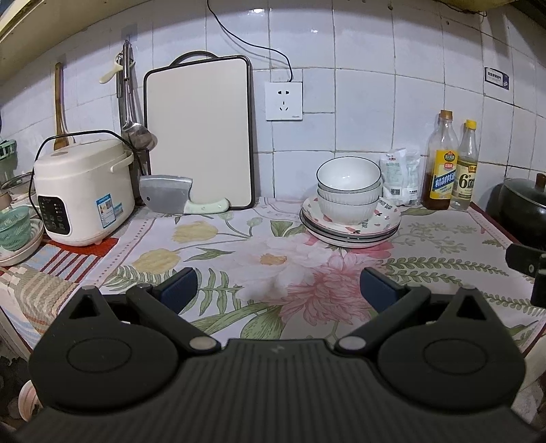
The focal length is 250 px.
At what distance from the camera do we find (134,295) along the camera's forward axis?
0.083 metres

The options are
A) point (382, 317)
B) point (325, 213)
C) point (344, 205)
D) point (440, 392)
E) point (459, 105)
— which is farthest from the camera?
point (459, 105)

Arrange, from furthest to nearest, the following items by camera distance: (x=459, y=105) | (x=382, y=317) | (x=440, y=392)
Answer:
(x=459, y=105)
(x=382, y=317)
(x=440, y=392)

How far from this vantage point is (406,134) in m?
0.572

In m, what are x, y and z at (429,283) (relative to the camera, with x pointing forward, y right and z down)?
(0.345, 0.249, 0.117)

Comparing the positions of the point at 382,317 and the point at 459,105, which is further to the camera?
the point at 459,105

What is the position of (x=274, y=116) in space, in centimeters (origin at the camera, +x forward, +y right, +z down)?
(57.6, -0.1, -22.6)

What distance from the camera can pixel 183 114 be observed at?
1.828 feet

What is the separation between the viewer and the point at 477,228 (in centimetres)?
48.6

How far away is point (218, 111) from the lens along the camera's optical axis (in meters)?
0.552

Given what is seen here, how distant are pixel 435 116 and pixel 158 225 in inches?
29.48

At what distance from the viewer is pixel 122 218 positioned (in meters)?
0.541

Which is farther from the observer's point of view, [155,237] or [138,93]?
[138,93]

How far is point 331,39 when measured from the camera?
49.0 centimetres

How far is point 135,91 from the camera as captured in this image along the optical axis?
557 mm

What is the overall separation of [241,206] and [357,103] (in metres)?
0.380

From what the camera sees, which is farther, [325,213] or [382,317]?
[325,213]

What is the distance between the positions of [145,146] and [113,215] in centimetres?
19.4

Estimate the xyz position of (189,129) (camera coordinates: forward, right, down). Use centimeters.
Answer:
(56.8, -20.8, -19.7)

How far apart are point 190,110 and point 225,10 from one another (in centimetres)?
27.5

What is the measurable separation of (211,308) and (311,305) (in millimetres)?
139

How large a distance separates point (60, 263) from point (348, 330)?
1.893 feet

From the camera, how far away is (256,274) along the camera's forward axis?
0.400 m
